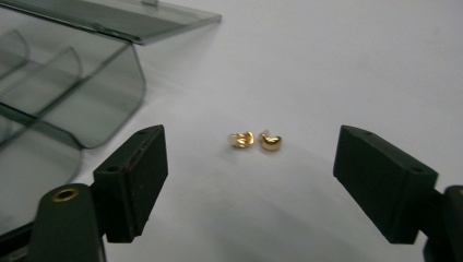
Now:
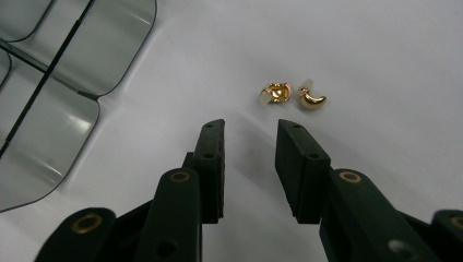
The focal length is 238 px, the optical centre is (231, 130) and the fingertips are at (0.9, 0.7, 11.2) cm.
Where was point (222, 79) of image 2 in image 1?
[195, 135]
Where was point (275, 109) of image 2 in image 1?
[242, 154]
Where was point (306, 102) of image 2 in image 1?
[266, 143]
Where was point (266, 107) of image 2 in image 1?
[234, 153]
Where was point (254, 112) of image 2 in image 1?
[225, 158]
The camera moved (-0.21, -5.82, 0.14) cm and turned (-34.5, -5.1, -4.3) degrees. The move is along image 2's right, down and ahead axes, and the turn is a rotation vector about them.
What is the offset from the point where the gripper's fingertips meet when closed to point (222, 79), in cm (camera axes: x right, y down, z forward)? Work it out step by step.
In image 1: (195, 135)
Lens distortion: small
With the camera's turn undone = (195, 135) rotated by (34.5, 5.1, 4.3) degrees = (218, -28)
Parallax in y = -28 - 79 = -107 px
Pixels from centre = -28 - 130 = -158 px
Depth = (focal length * move down - pixels from centre * move ahead) / parallax = (238 * (-5.82) - (-158) * 0.14) / (-107) = (-1385.16 - (-22.12)) / (-107) = -1363.04 / (-107) = 12.7 cm
Right of the camera = (x - centre x) * depth / focal length = (222 - 231) * 12.7 / 238 = -0.5 cm
Down from the camera = (y - centre y) * depth / focal length = (79 - 130) * 12.7 / 238 = -2.7 cm
Offset = (right, down, depth) - fingertips = (-0.5, -2.7, 12.7) - (0.9, 0.7, 11.2) = (-1.4, -3.4, 1.5) cm
Is that point where the fingertips would close? no
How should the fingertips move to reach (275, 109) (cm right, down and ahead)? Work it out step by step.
In image 1: (242, 154)
Lens distortion: small
With the camera's turn undone = (242, 154) rotated by (34.5, 5.1, 4.3) degrees = (271, 1)
Parallax in y = 1 - 109 = -108 px
Pixels from centre = 1 - 130 = -129 px
Depth = (focal length * move down - pixels from centre * move ahead) / parallax = (238 * (-5.82) - (-129) * 0.14) / (-108) = (-1385.16 - (-18.06)) / (-108) = -1367.1 / (-108) = 12.7 cm
Right of the camera = (x - centre x) * depth / focal length = (275 - 231) * 12.7 / 238 = 2.3 cm
Down from the camera = (y - centre y) * depth / focal length = (109 - 130) * 12.7 / 238 = -1.1 cm
Offset = (right, down, depth) - fingertips = (2.3, -1.1, 12.7) - (0.9, 0.7, 11.2) = (1.4, -1.8, 1.5) cm
Is that point where the fingertips would close? no
